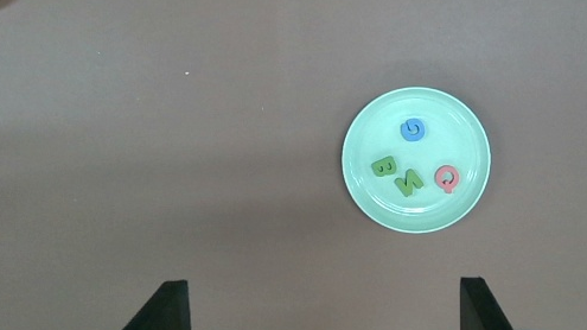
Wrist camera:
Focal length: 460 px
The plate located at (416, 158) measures 19.9 cm across.
